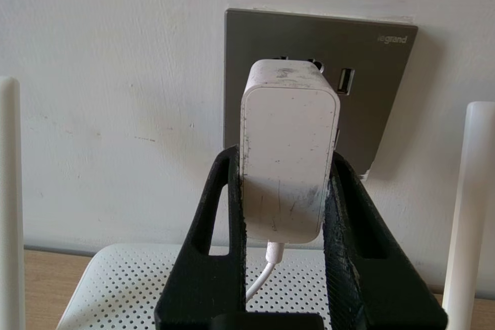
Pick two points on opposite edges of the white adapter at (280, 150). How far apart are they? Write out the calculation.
True size ~ 3.0 cm
Opposite edges: (240, 149), (332, 153)
Size in pixels = sqrt((332 - 240)**2 + (153 - 149)**2) = 92 px
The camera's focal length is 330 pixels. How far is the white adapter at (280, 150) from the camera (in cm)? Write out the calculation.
Depth = focal length * true size / size in pixels = 330 * 3.0 / 92 = 10.8 cm
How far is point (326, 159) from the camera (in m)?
0.106
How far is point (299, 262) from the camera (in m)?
0.242
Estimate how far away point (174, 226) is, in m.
0.257
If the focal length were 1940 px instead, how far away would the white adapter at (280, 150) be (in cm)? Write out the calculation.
Depth = focal length * true size / size in pixels = 1940 * 3.0 / 92 = 63.3 cm
